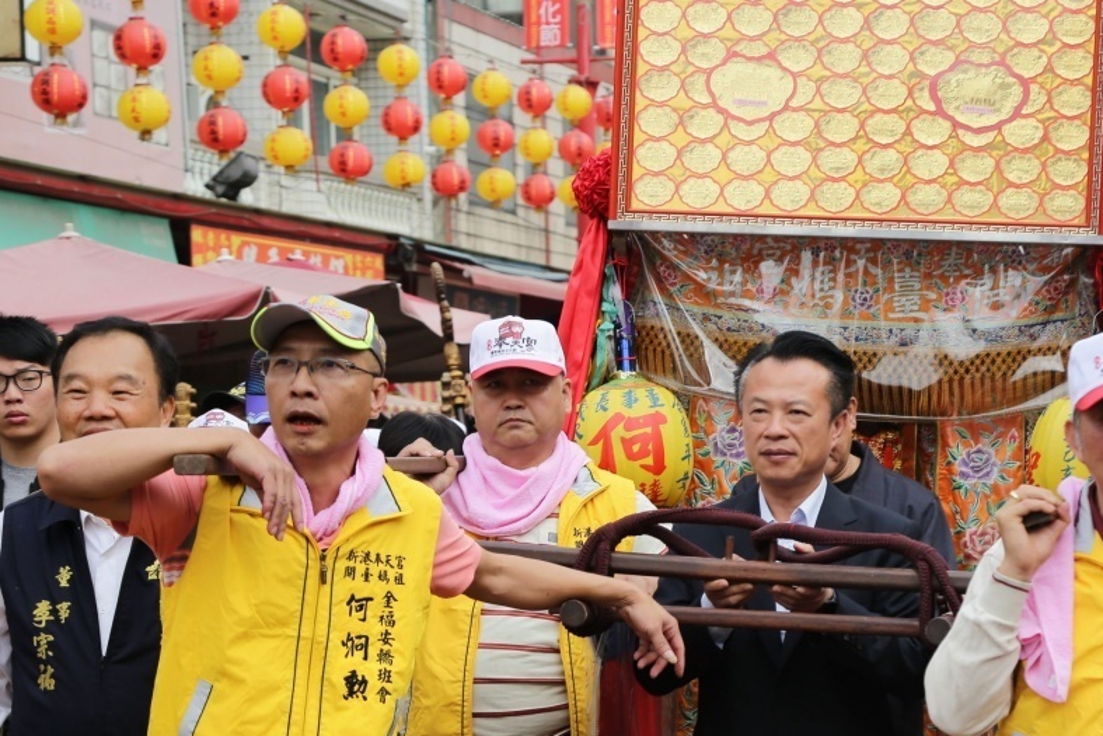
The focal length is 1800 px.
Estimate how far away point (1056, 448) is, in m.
6.453
